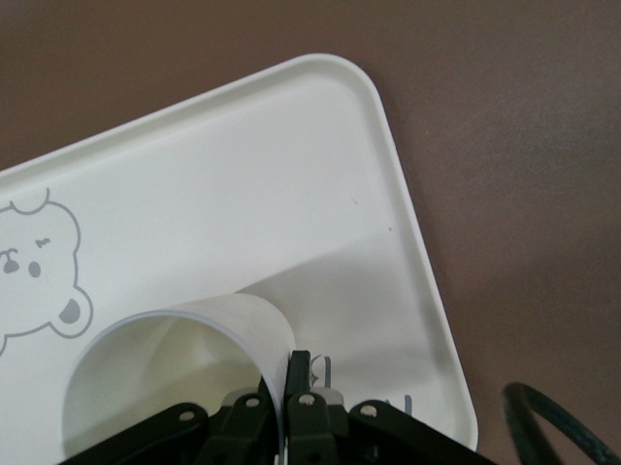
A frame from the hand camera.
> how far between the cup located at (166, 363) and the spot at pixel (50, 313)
0.096 meters
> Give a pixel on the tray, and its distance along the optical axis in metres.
(292, 194), 0.197 meters
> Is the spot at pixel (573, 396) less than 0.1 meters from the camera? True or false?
False
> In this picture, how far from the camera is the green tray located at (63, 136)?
No green tray visible
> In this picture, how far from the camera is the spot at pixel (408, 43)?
0.190 meters
